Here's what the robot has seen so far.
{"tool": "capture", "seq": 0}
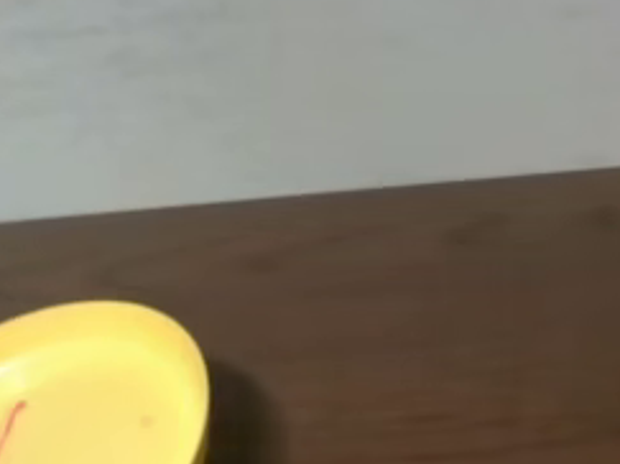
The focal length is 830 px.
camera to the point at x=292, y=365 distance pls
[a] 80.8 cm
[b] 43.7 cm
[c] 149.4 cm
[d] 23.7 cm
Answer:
b
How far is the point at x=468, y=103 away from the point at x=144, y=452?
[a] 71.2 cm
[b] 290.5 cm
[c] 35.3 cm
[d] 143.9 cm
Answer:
c
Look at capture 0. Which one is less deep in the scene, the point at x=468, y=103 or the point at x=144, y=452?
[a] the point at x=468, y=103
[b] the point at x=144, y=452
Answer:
b
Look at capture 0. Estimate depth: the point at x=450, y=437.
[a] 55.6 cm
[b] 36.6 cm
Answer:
b
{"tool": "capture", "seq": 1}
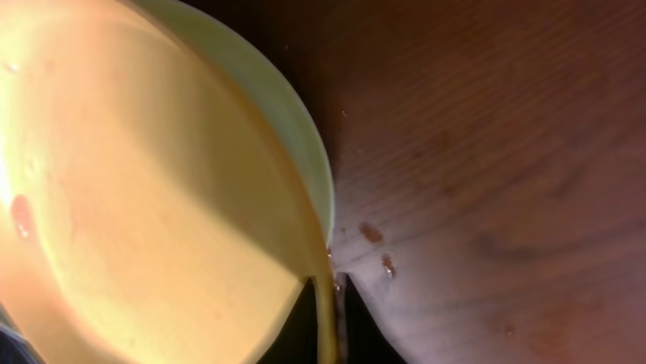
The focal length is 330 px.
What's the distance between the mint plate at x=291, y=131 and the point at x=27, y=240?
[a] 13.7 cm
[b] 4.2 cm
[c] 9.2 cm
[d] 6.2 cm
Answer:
a
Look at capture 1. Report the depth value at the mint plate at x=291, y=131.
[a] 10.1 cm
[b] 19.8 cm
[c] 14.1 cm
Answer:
c
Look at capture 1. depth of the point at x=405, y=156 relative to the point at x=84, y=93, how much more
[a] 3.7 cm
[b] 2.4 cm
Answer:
a
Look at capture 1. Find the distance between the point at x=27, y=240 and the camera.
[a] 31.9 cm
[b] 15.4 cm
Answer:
b
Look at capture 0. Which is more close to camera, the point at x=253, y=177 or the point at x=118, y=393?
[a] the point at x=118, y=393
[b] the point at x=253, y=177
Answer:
a
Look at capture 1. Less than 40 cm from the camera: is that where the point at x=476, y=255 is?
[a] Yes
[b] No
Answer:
a
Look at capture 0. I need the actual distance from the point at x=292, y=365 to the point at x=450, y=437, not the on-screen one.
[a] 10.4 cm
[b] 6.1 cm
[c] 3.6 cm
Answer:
a
